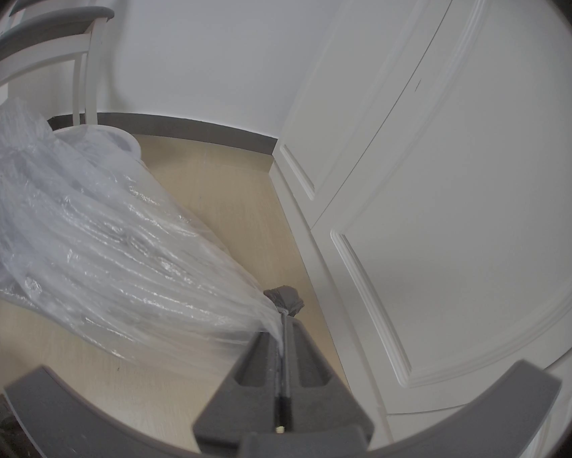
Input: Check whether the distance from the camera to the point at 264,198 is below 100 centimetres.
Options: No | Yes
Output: Yes
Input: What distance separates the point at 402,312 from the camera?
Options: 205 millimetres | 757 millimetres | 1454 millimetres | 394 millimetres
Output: 205 millimetres
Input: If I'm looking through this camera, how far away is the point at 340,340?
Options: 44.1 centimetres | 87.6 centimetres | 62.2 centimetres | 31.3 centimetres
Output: 31.3 centimetres
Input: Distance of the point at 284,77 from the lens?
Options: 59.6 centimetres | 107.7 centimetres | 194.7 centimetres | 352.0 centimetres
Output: 59.6 centimetres
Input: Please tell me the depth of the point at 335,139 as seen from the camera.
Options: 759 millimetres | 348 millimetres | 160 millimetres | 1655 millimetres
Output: 348 millimetres
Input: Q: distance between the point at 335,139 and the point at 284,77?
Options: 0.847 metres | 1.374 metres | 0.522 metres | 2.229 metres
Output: 0.522 metres
